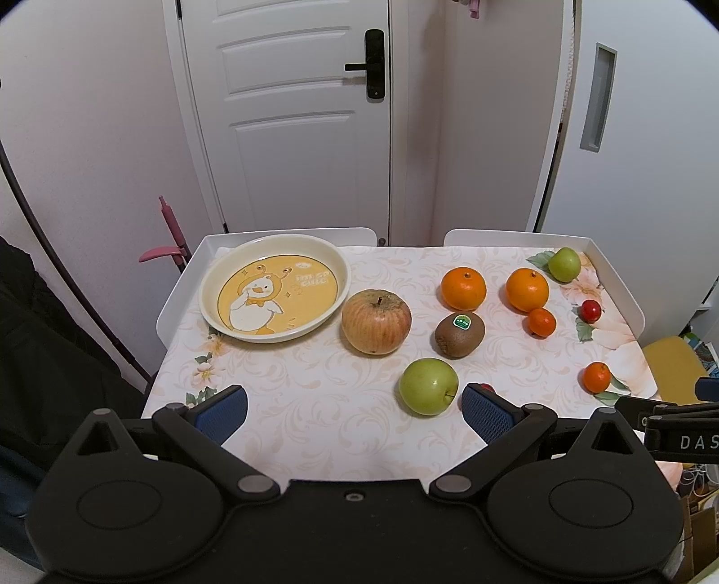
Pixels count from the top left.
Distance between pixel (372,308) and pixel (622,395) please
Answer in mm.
327
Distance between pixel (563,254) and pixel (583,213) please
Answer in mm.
187
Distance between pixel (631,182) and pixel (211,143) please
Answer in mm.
1399
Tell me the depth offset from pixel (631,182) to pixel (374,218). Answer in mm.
982
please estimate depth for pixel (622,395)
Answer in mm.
304
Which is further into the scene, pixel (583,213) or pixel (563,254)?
pixel (583,213)
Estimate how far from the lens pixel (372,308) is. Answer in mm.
332
